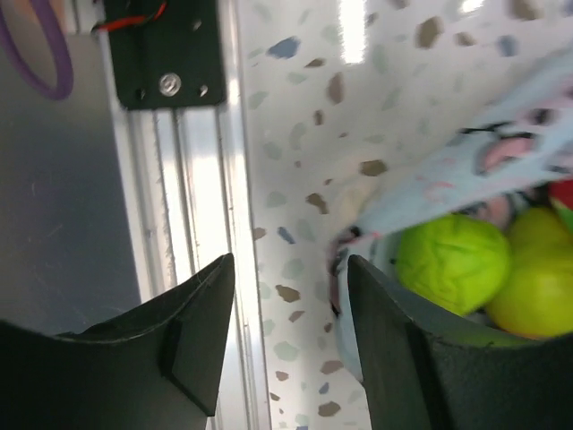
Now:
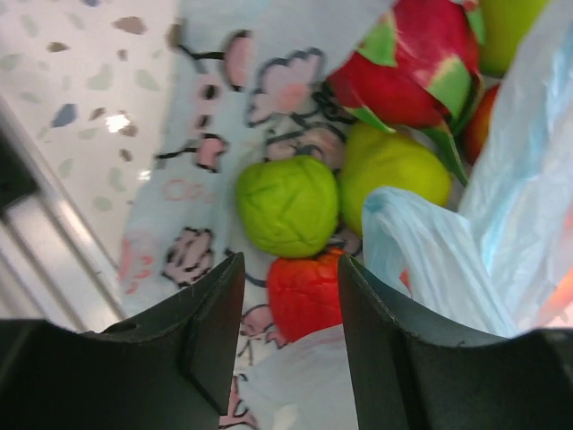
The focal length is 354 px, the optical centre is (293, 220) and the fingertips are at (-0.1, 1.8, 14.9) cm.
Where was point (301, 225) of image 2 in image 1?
[469, 296]
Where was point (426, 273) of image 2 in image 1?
out of view
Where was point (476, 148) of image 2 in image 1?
out of view
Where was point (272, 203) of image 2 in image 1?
[456, 266]
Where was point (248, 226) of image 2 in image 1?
[416, 268]
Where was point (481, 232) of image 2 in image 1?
out of view
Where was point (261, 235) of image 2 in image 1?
[424, 282]
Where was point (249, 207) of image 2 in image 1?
[430, 254]
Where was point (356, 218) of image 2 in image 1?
[508, 314]
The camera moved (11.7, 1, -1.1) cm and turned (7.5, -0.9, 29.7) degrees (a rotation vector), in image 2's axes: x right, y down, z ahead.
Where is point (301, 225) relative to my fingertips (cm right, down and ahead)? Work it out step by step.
Same point in image 1: (469, 296)
Lens distortion: small
With the camera's turn undone = (469, 296) rotated by (-7.5, 0.9, -29.7) degrees = (506, 242)
Shift in x = 506 - 301 = 205 px
Pixels from centre = 506 - 293 = 213 px
Depth = (focal length × move right - pixels from centre × move ahead) / shift = (354 × 11.7 - 213 × (-1.1)) / 205 = (4141.8 - (-234.3)) / 205 = 4376.1 / 205 = 21.3 cm
Right of the camera = (x - centre x) × depth / focal length = (301 - 293) × 21.3 / 354 = 0.5 cm
Down from the camera = (y - centre y) × depth / focal length = (225 - 220) × 21.3 / 354 = 0.3 cm
Offset = (right, down, depth) - fingertips = (0.5, 0.3, 21.3) - (-0.1, 1.8, 14.9) = (0.6, -1.5, 6.4) cm
Between the fingers? no
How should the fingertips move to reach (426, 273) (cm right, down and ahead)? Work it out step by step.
Same point in image 1: out of view, so can't triangulate
Depth ≈ 14.2 cm
Right of the camera = (x - centre x) × depth / focal length = (426 - 293) × 14.2 / 354 = 5.3 cm
Down from the camera = (y - centre y) × depth / focal length = (273 - 220) × 14.2 / 354 = 2.1 cm
Offset = (right, down, depth) - fingertips = (5.3, 2.1, 14.2) - (-0.1, 1.8, 14.9) = (5.4, 0.3, -0.7) cm
Between the fingers? no
